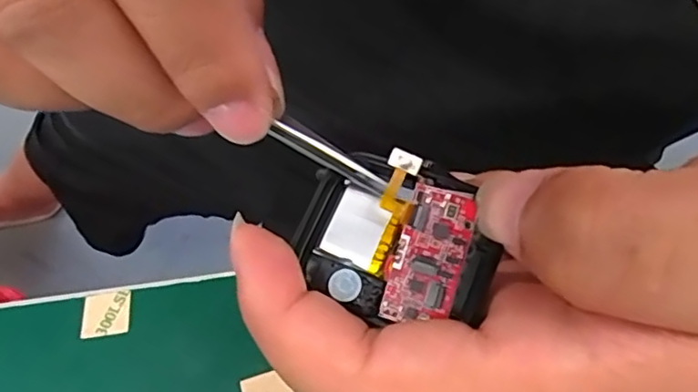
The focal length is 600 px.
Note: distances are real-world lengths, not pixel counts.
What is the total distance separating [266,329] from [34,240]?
1.093m

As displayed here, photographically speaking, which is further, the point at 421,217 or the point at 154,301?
the point at 154,301

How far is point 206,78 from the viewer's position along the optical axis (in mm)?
115

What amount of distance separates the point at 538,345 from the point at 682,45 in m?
0.127

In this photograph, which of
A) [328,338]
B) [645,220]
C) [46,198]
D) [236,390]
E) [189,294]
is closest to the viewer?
[645,220]

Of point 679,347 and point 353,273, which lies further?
point 353,273

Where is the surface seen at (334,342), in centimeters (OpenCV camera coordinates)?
(-0.3, 2.7, 11.2)

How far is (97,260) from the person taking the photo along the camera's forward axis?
1.067 metres

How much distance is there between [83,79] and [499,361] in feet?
0.294

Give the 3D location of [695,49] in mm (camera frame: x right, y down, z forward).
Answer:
(105, -44, 182)

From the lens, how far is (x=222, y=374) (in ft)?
0.607

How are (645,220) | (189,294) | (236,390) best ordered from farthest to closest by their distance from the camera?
(189,294), (236,390), (645,220)

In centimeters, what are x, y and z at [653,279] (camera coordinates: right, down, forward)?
(4.6, 1.3, 9.1)

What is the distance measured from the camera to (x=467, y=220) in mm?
126

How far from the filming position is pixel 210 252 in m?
1.077

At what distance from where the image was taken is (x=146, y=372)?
0.189 metres

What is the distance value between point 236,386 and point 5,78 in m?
0.110

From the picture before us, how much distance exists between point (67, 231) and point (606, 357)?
111.9cm

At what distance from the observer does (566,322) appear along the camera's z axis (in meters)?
0.105

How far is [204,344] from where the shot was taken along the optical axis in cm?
19.3

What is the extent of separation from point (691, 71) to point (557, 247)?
130 millimetres

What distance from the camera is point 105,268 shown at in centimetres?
106.8

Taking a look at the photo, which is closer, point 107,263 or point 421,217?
point 421,217
